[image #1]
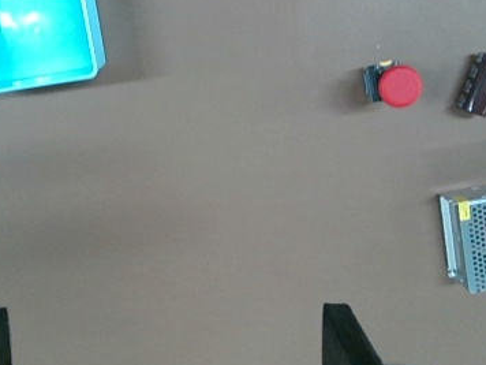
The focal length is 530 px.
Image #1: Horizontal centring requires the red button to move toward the left.
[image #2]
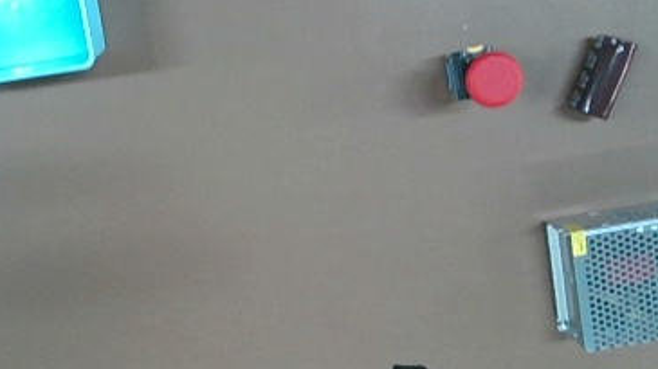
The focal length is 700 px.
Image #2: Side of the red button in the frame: right.
